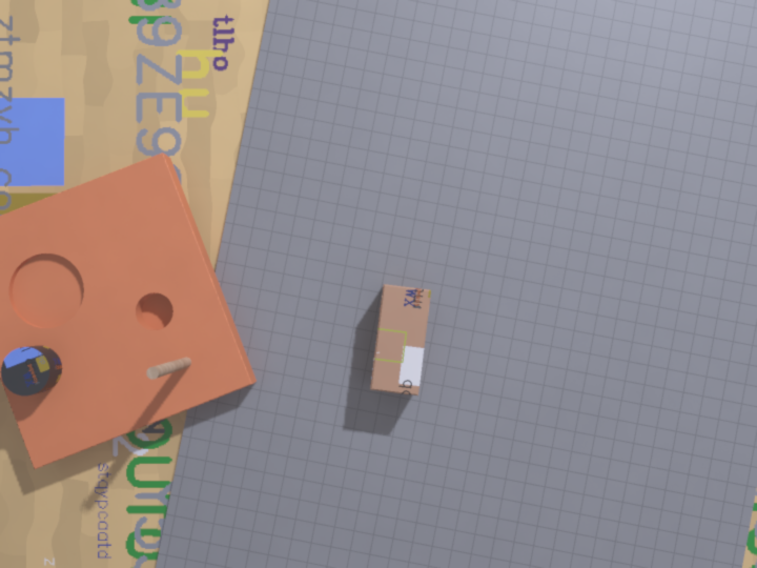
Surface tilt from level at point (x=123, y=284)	0 deg
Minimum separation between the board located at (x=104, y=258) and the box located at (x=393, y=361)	0.066 m
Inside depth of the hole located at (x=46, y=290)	0.004 m
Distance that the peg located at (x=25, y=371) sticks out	0.016 m
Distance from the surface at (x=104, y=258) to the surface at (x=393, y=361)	0.170 m
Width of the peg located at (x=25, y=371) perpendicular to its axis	0.026 m
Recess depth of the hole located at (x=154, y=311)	0.011 m
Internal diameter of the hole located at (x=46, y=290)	0.042 m
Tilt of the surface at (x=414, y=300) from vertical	90 deg
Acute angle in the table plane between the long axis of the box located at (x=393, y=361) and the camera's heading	5 deg
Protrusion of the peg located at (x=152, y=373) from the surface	0.060 m
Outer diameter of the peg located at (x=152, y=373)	0.006 m
